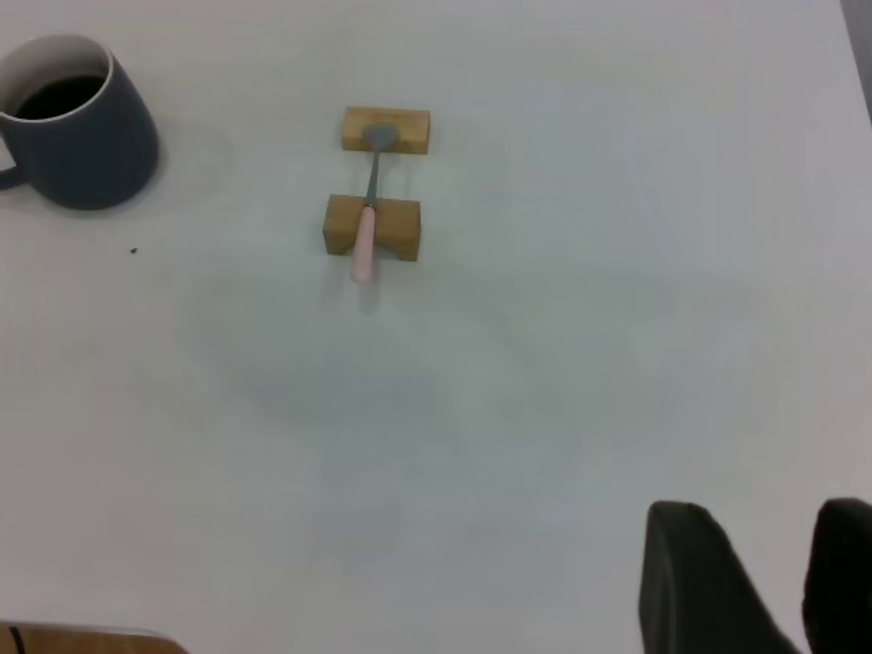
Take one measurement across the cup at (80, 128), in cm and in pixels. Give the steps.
Actual size ~ 11.0 cm
Edges: (80, 36), (80, 210)
Size in pixels = 210 - 36 = 174 px
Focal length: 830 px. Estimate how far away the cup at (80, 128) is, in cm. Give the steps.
Depth = focal length * actual size / size in pixels = 830 * 11.0 / 174 = 52.5 cm
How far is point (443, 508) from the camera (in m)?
0.467
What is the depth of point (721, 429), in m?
0.494
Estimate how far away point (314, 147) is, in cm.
59.5
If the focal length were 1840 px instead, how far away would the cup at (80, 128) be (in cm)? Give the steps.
Depth = focal length * actual size / size in pixels = 1840 * 11.0 / 174 = 116.3 cm
